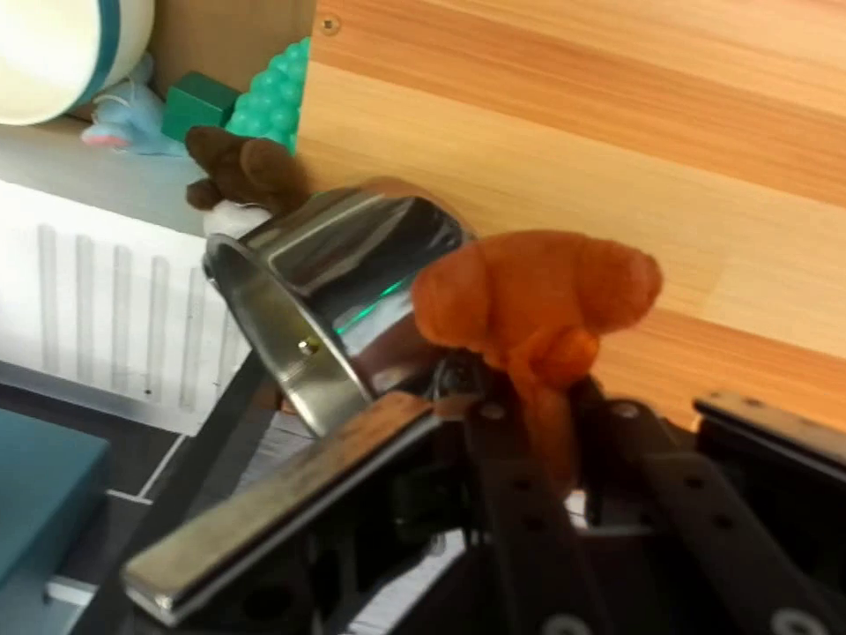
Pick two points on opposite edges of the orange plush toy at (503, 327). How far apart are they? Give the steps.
Physical size ≈ 4.4 cm
Edge pixels: (412, 287), (591, 366)
Size in pixels = √((591 - 412)² + (366 - 287)²) = 196 px
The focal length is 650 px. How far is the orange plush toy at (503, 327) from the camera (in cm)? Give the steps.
Distance = focal length × physical size / size in pixels = 650 × 4.4 / 196 = 14.6 cm
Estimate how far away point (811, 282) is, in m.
0.282
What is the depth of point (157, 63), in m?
0.358
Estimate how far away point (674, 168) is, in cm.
27.0
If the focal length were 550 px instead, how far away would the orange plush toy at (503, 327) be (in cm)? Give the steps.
Distance = focal length × physical size / size in pixels = 550 × 4.4 / 196 = 12.3 cm
